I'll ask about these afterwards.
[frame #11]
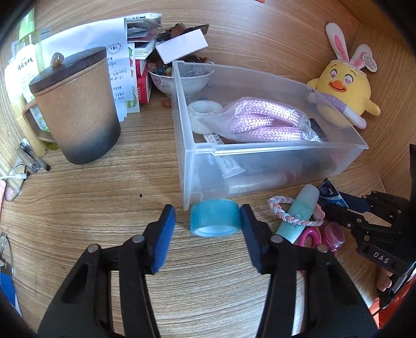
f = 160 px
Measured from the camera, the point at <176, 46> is 0.176 m away.
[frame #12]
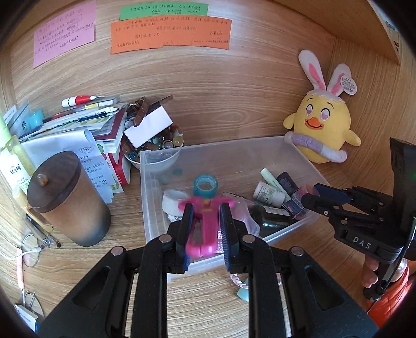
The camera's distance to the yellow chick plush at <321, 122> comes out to 0.274 m.
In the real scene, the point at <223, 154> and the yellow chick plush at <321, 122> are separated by 0.234 m, point to point.
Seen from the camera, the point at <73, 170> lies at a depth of 0.124 m.
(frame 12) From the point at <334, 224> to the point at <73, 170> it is 0.272 m.
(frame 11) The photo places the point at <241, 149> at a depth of 0.086 m.
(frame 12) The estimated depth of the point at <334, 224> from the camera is 0.114 m.
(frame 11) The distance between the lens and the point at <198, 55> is 0.255 m.
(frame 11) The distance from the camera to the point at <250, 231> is 0.087 m.
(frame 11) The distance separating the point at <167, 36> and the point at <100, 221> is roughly 0.253 m.
